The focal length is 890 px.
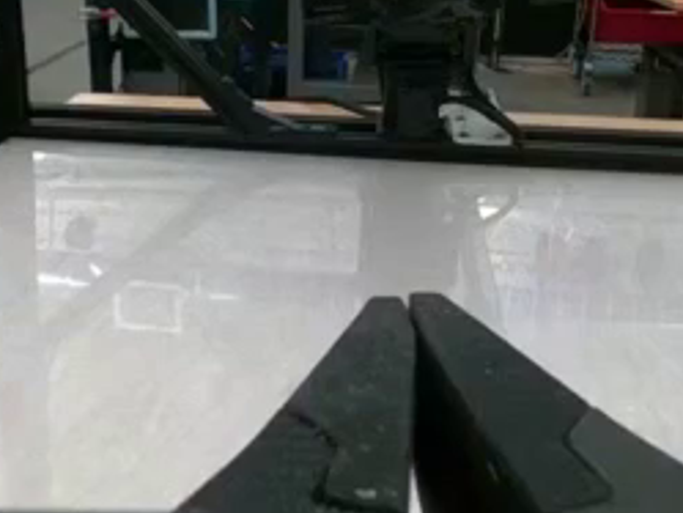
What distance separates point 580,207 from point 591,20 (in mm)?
3291

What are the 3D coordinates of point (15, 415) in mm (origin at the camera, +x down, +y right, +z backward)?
(69, -143, -389)

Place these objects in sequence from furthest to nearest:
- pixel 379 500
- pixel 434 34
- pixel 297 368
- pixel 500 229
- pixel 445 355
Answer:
pixel 434 34 → pixel 500 229 → pixel 297 368 → pixel 445 355 → pixel 379 500

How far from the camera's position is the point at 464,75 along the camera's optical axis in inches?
28.55

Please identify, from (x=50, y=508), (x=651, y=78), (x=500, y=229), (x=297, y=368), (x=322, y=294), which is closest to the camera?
(x=50, y=508)

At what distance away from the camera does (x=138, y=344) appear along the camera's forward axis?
44.9 centimetres

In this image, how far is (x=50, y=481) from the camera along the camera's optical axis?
35.2cm

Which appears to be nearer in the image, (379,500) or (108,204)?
(379,500)

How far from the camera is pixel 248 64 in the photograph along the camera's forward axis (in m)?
2.788

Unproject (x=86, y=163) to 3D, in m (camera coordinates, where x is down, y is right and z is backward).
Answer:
(-0.075, -0.203, -0.691)

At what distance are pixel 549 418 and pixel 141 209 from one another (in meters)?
0.560

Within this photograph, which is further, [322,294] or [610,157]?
[610,157]

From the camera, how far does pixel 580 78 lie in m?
3.848

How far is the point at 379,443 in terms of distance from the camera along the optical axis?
6.9 centimetres

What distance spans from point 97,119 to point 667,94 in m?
2.447

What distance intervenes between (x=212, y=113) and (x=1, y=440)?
0.457m

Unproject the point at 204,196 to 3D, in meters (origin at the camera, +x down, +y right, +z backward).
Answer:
(-0.044, -0.099, -0.635)

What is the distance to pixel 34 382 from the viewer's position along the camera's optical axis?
1.359 ft

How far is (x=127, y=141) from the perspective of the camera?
74.3 cm

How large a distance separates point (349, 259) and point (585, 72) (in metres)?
3.440

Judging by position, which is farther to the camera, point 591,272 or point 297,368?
point 591,272

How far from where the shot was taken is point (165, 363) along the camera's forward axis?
1.426ft

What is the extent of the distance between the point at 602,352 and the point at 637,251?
14.3cm
